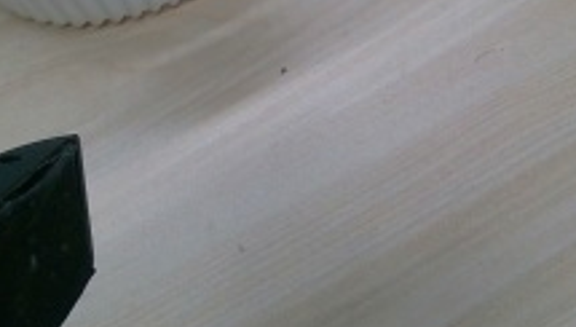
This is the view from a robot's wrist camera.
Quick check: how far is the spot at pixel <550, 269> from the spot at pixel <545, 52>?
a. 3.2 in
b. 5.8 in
a. 3.2 in
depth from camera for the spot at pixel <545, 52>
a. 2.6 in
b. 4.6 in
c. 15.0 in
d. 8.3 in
d. 8.3 in
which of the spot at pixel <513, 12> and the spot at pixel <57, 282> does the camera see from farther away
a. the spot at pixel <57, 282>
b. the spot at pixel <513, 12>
b. the spot at pixel <513, 12>
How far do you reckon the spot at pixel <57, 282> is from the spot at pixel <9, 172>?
0.7 in.
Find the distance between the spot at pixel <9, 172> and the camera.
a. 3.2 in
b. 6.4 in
a. 3.2 in
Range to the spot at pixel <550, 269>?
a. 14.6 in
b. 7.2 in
b. 7.2 in
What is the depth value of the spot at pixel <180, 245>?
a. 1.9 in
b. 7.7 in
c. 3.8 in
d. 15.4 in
b. 7.7 in
